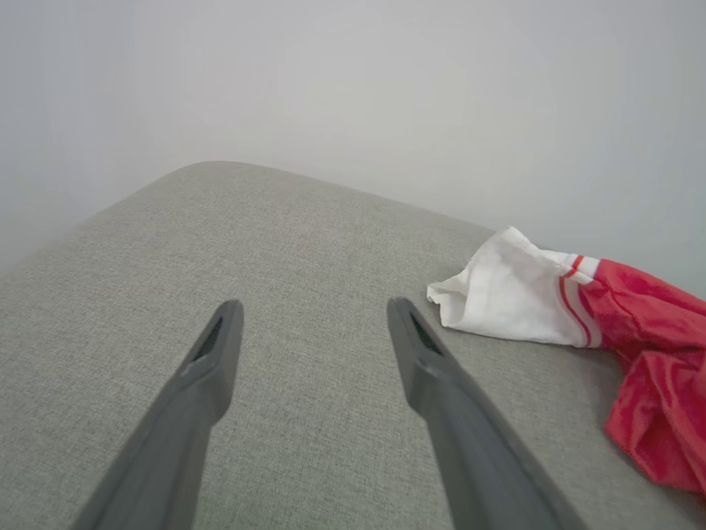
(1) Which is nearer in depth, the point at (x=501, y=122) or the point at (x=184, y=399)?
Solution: The point at (x=184, y=399).
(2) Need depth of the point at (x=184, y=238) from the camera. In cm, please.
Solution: 30.9 cm.
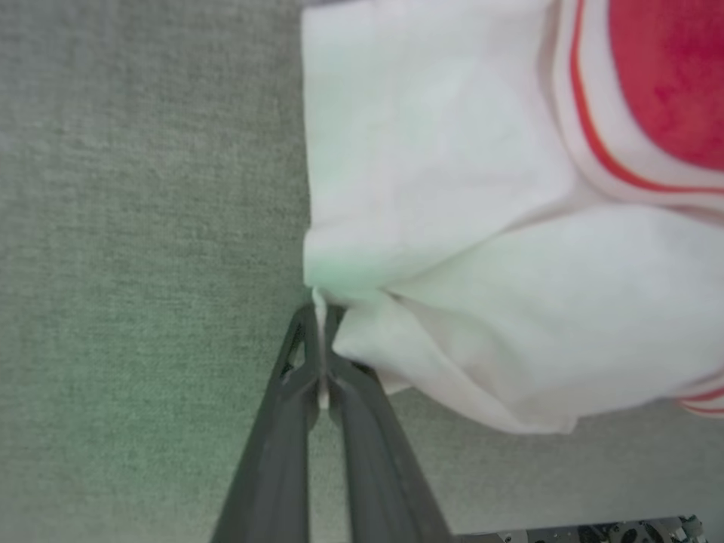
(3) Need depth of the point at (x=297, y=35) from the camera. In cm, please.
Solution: 7.4 cm.
